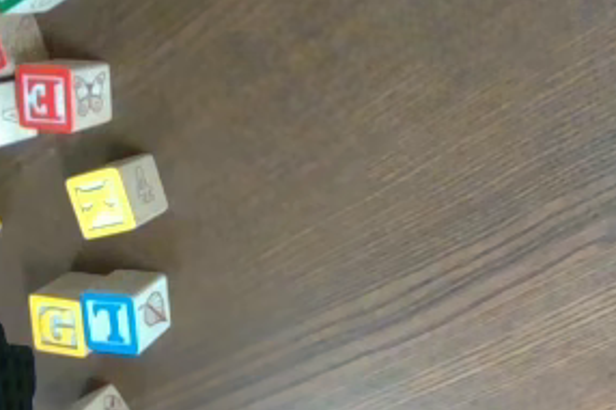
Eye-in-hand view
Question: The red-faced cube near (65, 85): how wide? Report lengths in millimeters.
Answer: About 42 millimeters, judging by the image.

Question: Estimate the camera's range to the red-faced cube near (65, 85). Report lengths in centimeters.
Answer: Maybe 32.1 centimeters.

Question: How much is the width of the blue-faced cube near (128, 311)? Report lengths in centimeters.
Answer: Probably around 4.1 centimeters.

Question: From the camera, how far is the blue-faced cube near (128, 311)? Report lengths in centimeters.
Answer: About 33.3 centimeters.

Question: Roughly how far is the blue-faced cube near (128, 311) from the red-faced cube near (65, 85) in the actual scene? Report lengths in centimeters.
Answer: Looks like 11.1 centimeters.

